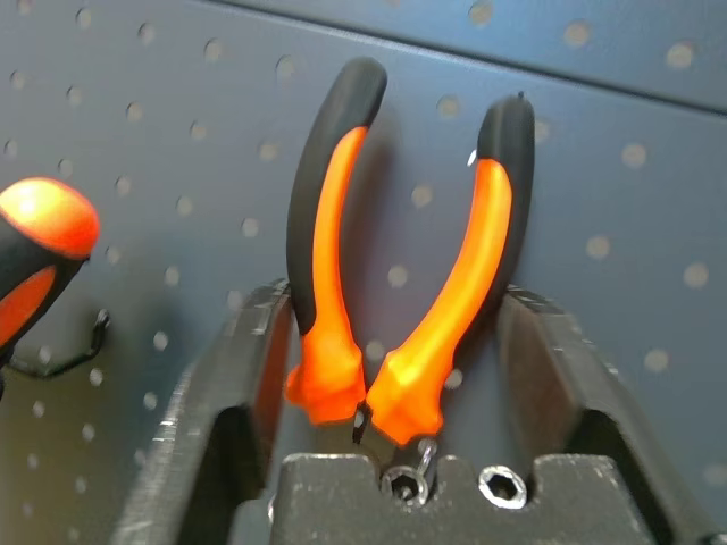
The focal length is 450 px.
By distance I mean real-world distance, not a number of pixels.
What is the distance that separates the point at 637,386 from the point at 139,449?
17.3 cm

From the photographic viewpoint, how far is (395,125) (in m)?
0.132

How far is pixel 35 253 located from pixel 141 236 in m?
0.056

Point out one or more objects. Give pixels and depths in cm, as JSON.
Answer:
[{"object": "pliers", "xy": [453, 288], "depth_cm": 11.9}]

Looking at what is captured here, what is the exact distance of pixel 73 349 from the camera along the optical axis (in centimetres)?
17.5

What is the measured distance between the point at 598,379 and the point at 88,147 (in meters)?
0.175

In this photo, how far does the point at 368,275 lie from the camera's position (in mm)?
140

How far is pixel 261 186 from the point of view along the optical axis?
0.479 feet

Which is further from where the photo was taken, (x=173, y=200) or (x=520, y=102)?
(x=173, y=200)

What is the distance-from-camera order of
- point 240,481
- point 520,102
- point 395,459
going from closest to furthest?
point 240,481 → point 520,102 → point 395,459

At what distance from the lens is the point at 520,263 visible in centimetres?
12.8

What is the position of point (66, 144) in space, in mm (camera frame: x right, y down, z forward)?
(-106, -45, 164)

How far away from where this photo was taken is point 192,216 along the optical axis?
15.4 cm

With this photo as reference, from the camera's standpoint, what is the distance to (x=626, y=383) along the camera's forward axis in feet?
0.408

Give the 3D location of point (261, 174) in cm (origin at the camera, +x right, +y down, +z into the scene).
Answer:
(-3.0, -3.0, 14.5)

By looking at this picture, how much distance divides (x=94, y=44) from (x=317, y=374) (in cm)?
13.7

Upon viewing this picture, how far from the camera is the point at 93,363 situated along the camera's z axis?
0.174 meters
